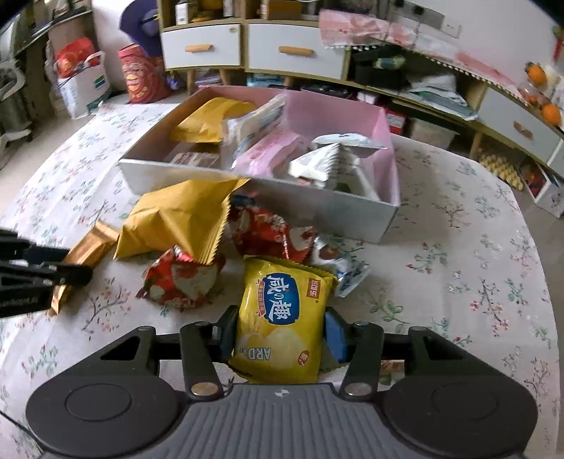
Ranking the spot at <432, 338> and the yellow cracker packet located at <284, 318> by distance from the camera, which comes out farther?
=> the yellow cracker packet located at <284, 318>
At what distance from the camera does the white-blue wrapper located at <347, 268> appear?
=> 17.5 centimeters
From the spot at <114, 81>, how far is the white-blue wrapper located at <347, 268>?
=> 179.7 centimeters
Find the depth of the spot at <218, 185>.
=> 17.4 centimeters
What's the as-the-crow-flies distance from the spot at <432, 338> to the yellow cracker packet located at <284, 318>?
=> 6.7 centimeters
